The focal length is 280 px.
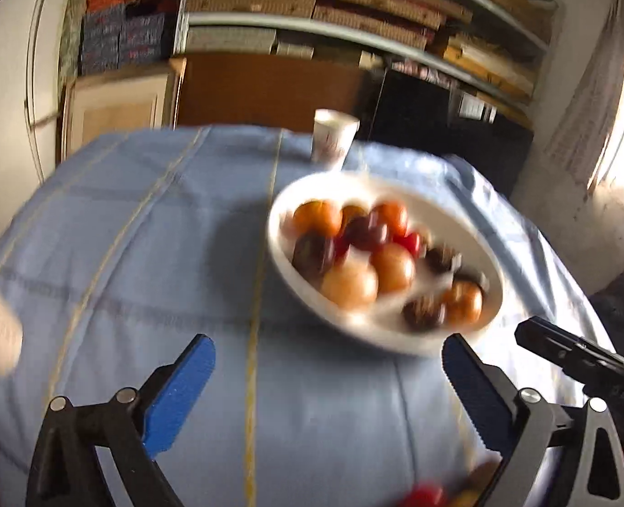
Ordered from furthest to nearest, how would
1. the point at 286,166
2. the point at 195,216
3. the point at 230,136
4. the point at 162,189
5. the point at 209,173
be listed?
the point at 230,136 > the point at 286,166 > the point at 209,173 > the point at 162,189 > the point at 195,216

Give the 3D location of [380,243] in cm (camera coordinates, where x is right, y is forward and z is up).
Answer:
(5.8, 23.3, 0.8)

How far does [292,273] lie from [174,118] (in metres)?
1.156

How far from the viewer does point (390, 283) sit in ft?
0.755

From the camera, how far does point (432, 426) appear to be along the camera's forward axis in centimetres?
16.5

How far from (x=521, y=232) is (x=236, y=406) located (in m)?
0.546

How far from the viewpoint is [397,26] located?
3.039 ft

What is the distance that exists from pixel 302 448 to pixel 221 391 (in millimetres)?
65

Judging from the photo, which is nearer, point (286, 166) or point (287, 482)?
point (287, 482)

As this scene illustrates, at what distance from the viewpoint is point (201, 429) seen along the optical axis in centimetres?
14.1

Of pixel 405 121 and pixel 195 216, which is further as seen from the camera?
pixel 405 121

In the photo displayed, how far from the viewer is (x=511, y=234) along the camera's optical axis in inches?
16.42

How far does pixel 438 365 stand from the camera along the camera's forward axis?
0.677 feet

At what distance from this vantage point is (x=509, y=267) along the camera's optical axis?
33.2cm

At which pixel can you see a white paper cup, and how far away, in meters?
(332, 141), 0.409 meters

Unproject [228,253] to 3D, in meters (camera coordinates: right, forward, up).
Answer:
(-0.081, 0.262, 0.001)

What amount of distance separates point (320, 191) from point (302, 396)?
23.3cm

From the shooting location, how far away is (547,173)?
1.123 m

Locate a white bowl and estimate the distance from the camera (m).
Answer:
(428,347), 0.177 m
